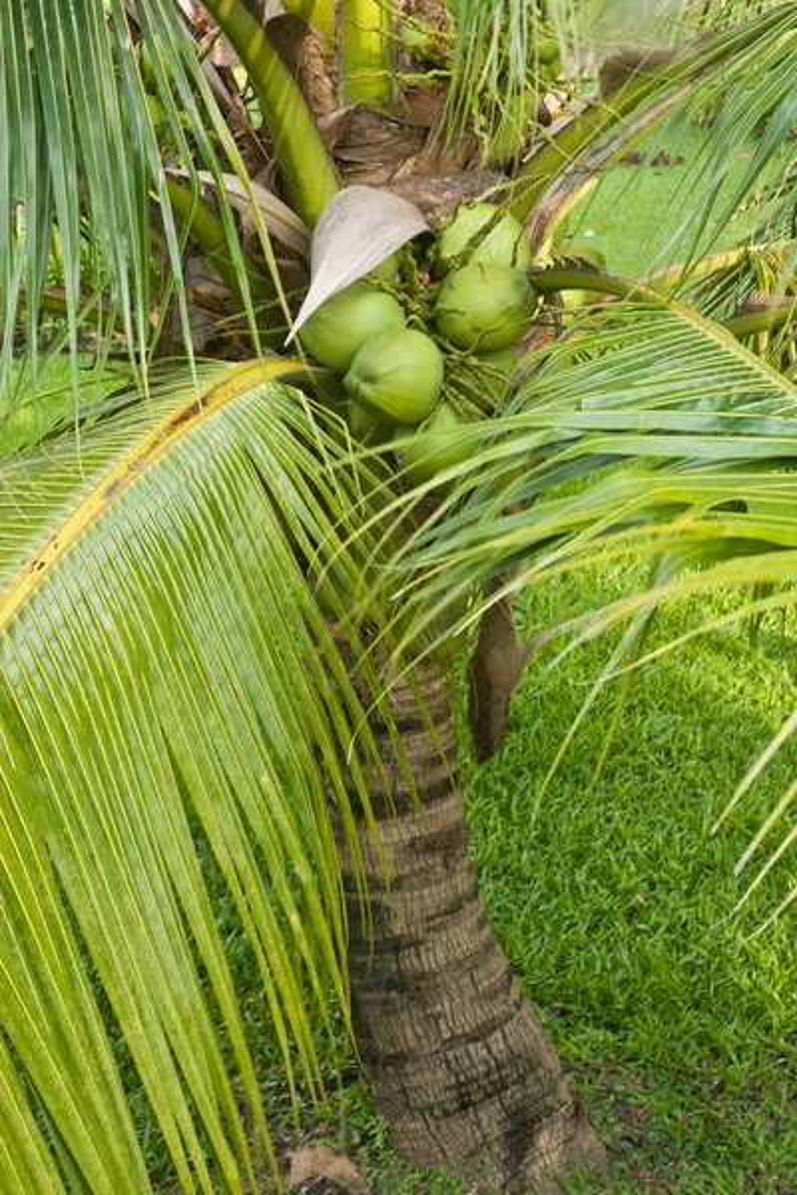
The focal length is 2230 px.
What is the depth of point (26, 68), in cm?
364.1
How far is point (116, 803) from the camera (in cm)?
352.7
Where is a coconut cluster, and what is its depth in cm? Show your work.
Pixel: (431, 339)
Edge pixels: (371, 441), (507, 214)
Apparent span = √((507 − 371)² + (441 − 214)²) = 265 px
True span ≈ 49.6 cm
Depth = focal length × true span / apparent span = 2230 × 49.6 / 265 = 417.4 cm
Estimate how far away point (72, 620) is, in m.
3.61
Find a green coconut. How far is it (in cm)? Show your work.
Pixel: (349, 323)
Edge pixels: (309, 349), (391, 297)
Apparent span = √((391 − 309)² + (349 − 297)²) = 97 px
True span ≈ 18.0 cm
Depth = focal length × true span / apparent span = 2230 × 18.0 / 97 = 413.8 cm
